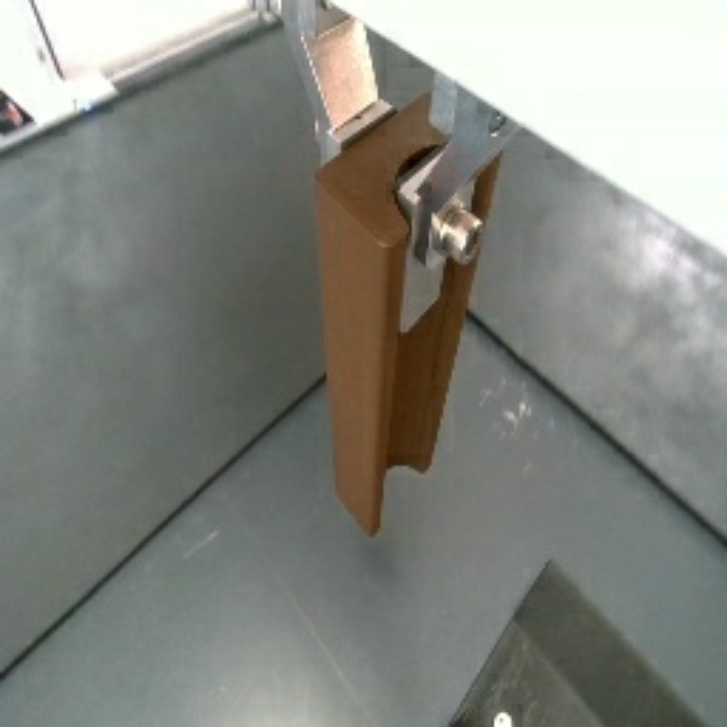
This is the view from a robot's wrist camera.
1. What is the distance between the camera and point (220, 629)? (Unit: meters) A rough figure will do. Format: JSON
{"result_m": 0.30}
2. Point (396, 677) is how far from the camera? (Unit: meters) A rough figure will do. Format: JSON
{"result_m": 0.29}
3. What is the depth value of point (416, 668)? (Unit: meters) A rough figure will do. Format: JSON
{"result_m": 0.29}
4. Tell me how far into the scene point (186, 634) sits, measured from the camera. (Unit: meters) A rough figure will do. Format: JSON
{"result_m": 0.30}
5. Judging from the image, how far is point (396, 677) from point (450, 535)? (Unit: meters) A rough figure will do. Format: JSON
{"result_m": 0.08}
